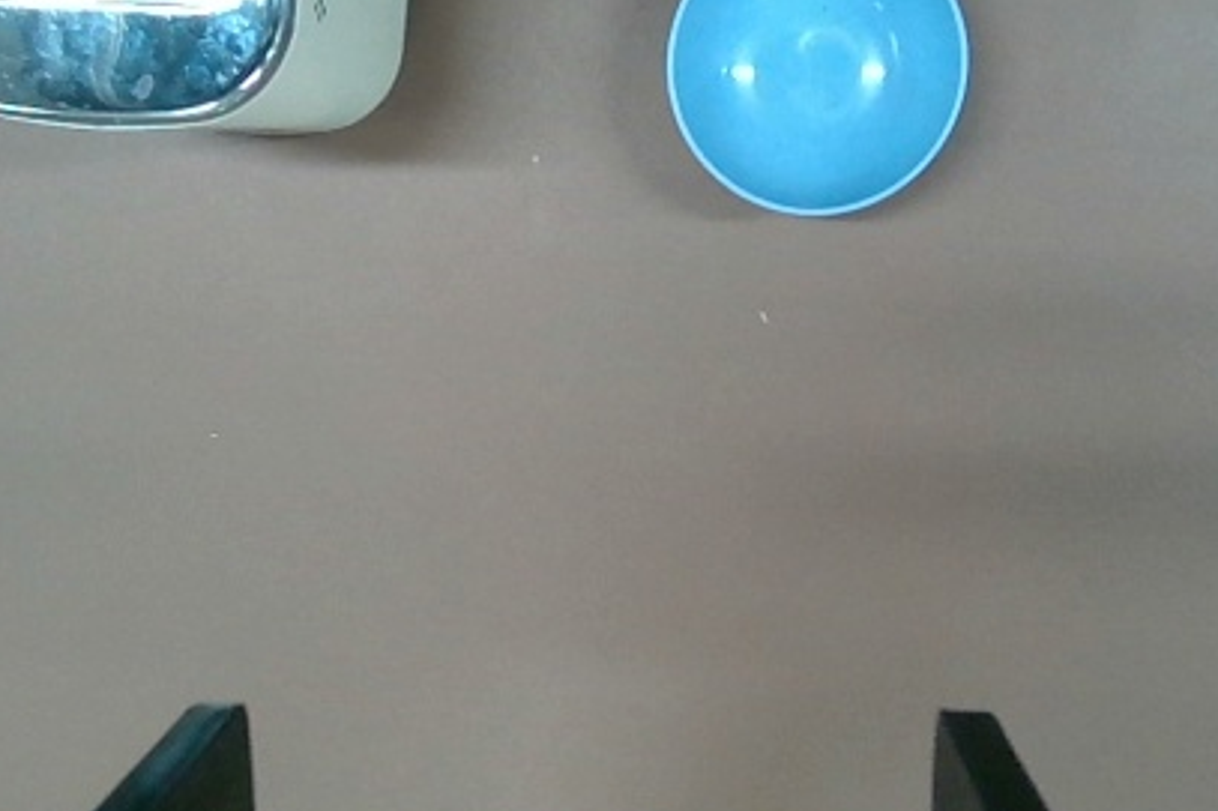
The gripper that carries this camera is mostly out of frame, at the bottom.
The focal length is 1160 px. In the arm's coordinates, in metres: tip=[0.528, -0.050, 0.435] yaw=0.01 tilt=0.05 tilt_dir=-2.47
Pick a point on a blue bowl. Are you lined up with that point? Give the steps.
Blue bowl: pixel (818, 43)
Going straight down, the gripper lands at: (682, 359)
Offset right in the image ≈ 0.069 m
Offset up in the image ≈ 0.154 m
Image right, in the arm's axes = (cos(yaw), sin(yaw)) = (cos(0.01), sin(0.01)) = (1.000, 0.010)
Image up, in the arm's axes = (-sin(yaw), cos(yaw)) = (-0.010, 1.000)
Move = offset right × image right + offset up × image up = 0.069 × (1.000, 0.010) + 0.154 × (-0.010, 1.000) = (0.067, 0.155) m
New position = tip + move = (0.528, -0.050) + (0.067, 0.155) = (0.595, 0.105) m
Length of the move = √(0.067² + 0.155²) = 0.169 m
Lined up (within 0.02 m)? 0.169 ≥ 0.02, so no
